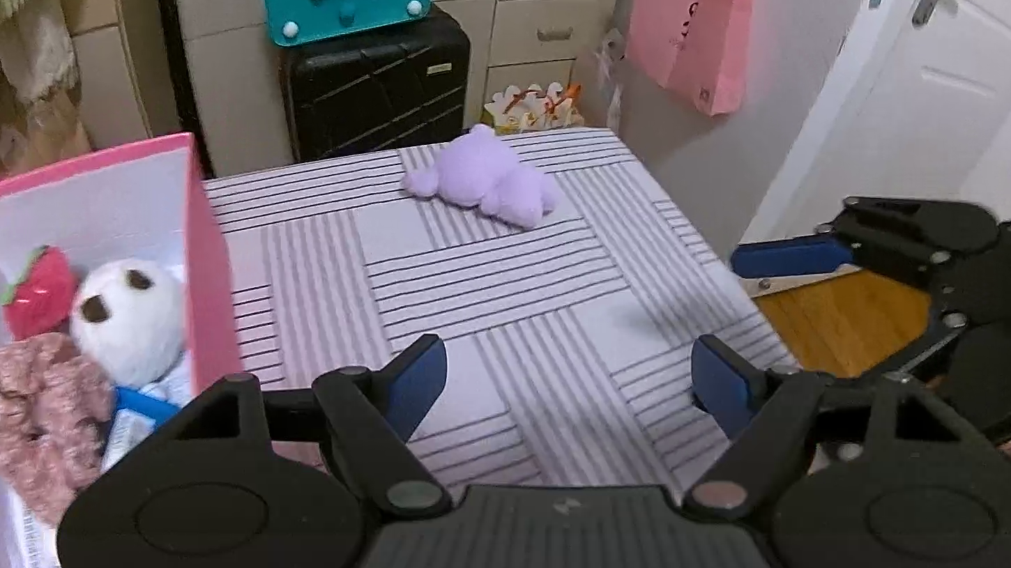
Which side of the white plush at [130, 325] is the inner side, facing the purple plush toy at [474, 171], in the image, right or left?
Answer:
right
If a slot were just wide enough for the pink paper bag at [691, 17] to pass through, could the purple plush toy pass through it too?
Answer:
yes
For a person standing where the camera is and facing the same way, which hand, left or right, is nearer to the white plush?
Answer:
left
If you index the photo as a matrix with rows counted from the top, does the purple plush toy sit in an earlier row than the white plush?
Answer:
yes
